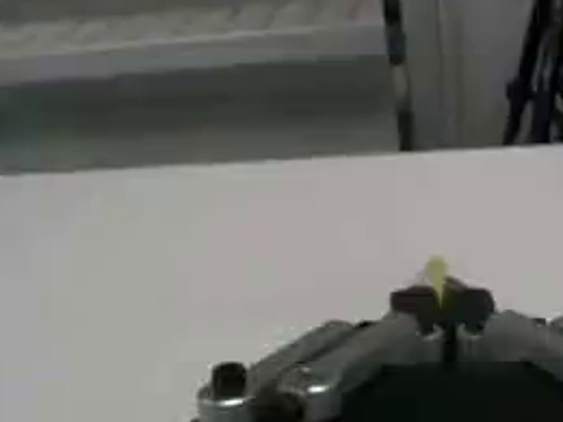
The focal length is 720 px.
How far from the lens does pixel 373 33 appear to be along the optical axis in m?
0.802

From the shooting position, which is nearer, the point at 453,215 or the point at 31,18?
the point at 453,215

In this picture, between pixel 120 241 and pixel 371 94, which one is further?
pixel 371 94

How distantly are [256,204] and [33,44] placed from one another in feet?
2.354

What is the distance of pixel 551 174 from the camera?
1.191ft

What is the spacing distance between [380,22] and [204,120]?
0.585 m

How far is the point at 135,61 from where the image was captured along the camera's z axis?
36.16 inches

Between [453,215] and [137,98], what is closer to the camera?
[453,215]

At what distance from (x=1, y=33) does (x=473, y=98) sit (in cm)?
79.8

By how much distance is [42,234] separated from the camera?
0.419 metres

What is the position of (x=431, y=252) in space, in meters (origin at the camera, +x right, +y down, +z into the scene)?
(0.070, 0.019, 0.328)

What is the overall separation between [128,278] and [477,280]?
0.166m

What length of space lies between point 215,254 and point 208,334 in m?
0.060

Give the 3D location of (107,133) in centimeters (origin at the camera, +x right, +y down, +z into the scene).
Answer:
(-31.2, -14.6, 139.9)

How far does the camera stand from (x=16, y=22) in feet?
3.671

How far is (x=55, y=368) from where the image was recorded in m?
0.318

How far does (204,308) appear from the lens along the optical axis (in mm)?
331

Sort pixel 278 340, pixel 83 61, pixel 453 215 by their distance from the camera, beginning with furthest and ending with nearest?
pixel 83 61 → pixel 453 215 → pixel 278 340

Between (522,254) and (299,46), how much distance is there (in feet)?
1.896

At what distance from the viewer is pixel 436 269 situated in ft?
0.980

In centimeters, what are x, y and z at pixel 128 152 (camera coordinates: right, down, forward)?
(-27.5, -11.1, 140.9)

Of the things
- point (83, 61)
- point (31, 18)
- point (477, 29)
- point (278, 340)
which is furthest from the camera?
point (477, 29)

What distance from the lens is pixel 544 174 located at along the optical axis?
36.4cm
